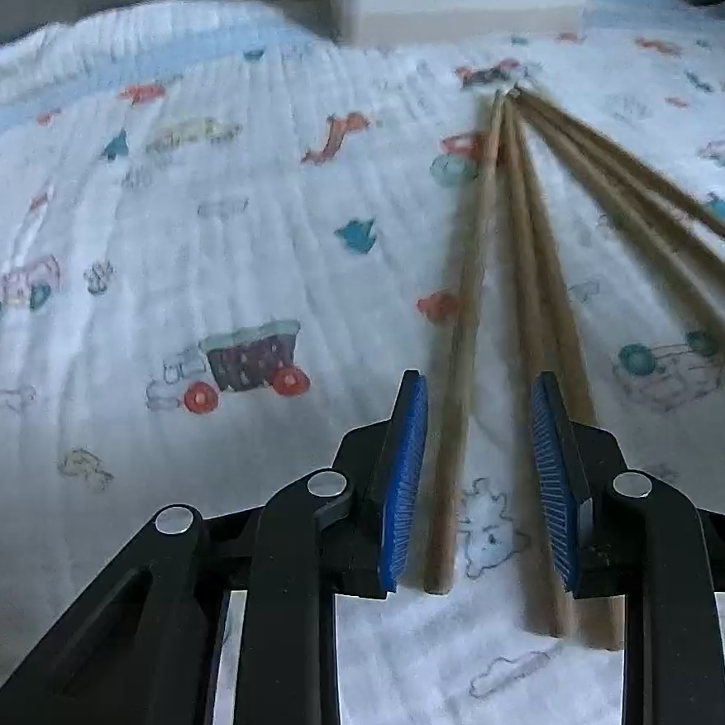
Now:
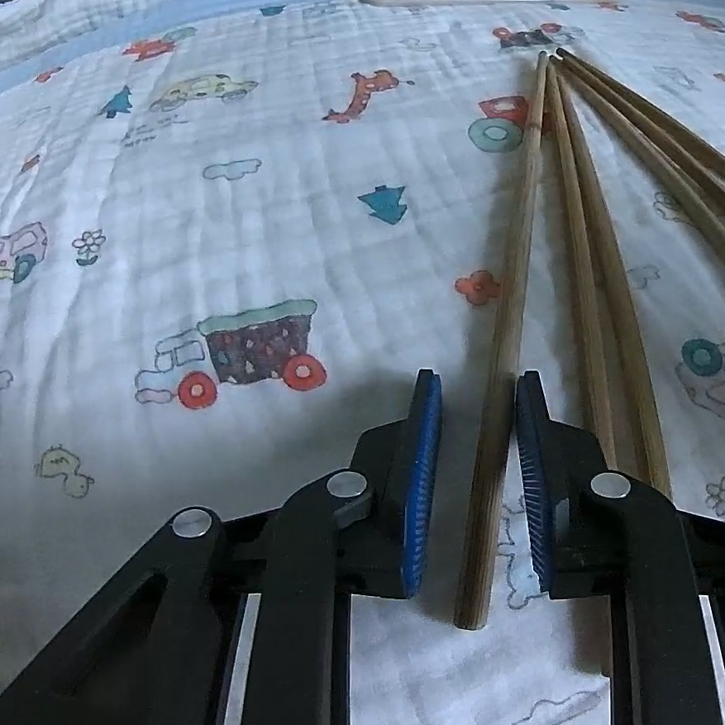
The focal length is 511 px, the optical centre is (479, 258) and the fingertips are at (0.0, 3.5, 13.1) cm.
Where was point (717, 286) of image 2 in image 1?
[655, 297]
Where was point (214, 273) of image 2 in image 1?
[210, 298]
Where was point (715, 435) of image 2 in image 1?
[650, 427]
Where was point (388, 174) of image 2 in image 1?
[359, 209]
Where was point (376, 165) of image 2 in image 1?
[349, 201]
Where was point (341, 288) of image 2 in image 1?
[320, 309]
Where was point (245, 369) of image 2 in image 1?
[241, 379]
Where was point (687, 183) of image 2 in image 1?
[630, 205]
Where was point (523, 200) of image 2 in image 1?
[478, 228]
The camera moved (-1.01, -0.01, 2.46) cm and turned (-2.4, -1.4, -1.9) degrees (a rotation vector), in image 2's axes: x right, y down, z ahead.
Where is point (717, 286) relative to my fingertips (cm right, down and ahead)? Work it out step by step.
Match in image 1: (655, 297)
Lens distortion: too large to triangulate
Estimated depth ≈ 16.3 cm
Right of the camera ≈ 8.2 cm
Down from the camera ≈ 1.0 cm
From the fingertips = (right, down, depth) − fingertips = (8.2, 1.0, 16.3) − (0.0, 3.5, 13.1) = (8.2, -2.5, 3.2) cm
Between the fingers? no
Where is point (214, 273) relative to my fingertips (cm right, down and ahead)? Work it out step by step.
Match in image 1: (210, 298)
Lens distortion: too large to triangulate
Estimated depth ≈ 14.0 cm
Right of the camera ≈ -8.0 cm
Down from the camera ≈ 0.4 cm
From the fingertips = (right, down, depth) − fingertips = (-8.0, 0.4, 14.0) − (0.0, 3.5, 13.1) = (-8.0, -3.1, 0.9) cm
Between the fingers? no
